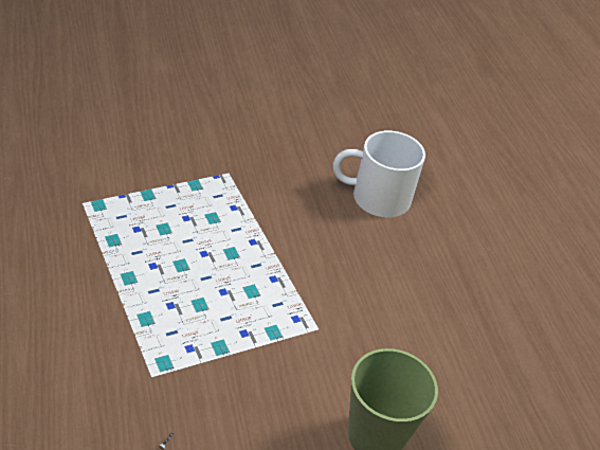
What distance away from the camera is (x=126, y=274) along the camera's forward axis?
1043 millimetres

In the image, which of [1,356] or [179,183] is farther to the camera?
[179,183]

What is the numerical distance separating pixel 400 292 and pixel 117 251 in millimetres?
364

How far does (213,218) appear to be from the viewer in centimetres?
113.3

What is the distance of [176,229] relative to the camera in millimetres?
1110

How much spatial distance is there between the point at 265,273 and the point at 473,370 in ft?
0.93

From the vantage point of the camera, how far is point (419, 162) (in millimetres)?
1166

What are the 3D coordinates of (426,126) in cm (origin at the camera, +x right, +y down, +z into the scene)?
(19.9, -15.4, 134.0)

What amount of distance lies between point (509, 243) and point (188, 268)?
0.44 metres

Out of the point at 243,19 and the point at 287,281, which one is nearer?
the point at 287,281

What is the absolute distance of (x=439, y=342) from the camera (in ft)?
3.38

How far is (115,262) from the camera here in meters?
1.06

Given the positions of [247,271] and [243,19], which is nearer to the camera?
[247,271]

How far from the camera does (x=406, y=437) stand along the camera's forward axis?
866 mm

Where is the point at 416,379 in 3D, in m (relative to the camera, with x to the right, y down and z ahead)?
(0.122, 0.163, 0.890)

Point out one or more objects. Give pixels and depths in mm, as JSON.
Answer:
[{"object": "cup", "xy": [388, 395], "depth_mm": 923}, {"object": "mug", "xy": [381, 181], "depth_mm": 1136}]

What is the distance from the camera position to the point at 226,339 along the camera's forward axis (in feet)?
3.25

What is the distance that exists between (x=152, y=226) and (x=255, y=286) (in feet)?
0.54
